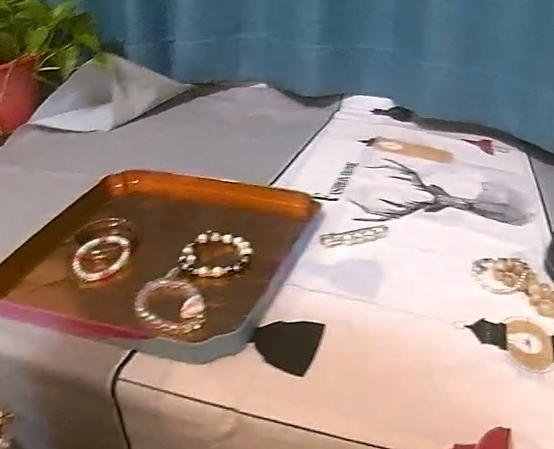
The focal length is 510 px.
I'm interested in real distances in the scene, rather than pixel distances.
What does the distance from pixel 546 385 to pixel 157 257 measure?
1.111 ft

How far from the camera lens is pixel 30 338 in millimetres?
355

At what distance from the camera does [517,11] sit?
0.656 metres

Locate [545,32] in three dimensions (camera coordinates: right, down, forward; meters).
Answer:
(0.381, -0.308, 0.641)

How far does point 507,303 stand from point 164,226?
1.073 feet

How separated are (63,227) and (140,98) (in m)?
0.399

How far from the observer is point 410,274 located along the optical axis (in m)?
0.428

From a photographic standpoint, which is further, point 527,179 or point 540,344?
point 527,179

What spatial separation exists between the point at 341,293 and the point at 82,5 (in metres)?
0.797

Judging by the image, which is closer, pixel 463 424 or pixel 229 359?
pixel 463 424

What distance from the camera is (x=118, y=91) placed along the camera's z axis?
0.801 metres

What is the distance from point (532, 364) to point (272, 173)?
37.8cm

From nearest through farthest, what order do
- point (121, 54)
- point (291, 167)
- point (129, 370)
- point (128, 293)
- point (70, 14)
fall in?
point (129, 370), point (128, 293), point (291, 167), point (70, 14), point (121, 54)

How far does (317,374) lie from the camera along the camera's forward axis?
1.057 ft

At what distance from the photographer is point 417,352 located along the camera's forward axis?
0.343 m

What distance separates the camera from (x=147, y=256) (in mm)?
451

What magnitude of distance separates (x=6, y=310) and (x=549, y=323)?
1.472 ft

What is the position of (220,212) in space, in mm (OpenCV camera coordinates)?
(-57, -13, 523)

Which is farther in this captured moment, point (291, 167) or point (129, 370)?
point (291, 167)

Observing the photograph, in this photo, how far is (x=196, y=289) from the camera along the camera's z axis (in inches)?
15.77

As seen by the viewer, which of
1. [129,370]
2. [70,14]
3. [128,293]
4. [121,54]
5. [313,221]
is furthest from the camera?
[121,54]

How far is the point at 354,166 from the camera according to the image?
2.093ft

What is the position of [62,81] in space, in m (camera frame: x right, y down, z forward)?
(-0.370, -0.276, 0.836)
